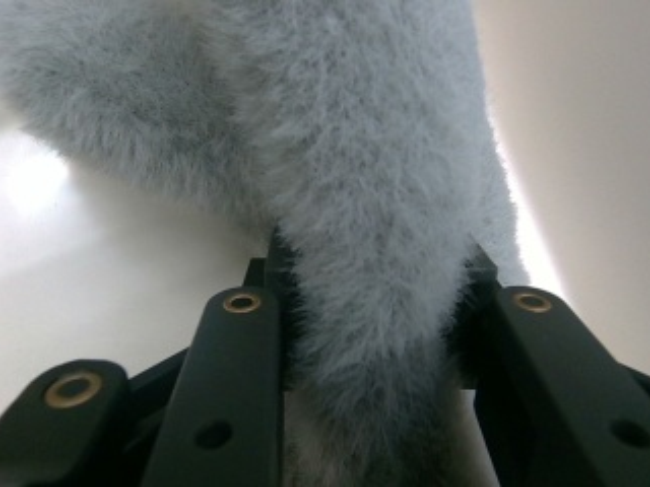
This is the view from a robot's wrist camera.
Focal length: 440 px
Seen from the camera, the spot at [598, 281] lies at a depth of 19.2 cm.
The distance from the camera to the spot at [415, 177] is 7.7 cm.
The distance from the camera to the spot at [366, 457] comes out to 7.8 cm.
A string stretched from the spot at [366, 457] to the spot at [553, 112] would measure 18.5 cm.
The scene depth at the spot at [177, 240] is 14.6 cm.
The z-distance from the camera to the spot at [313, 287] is 7.9 cm.
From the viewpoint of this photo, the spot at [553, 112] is 20.0 cm away.
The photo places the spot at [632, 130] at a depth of 21.3 cm.
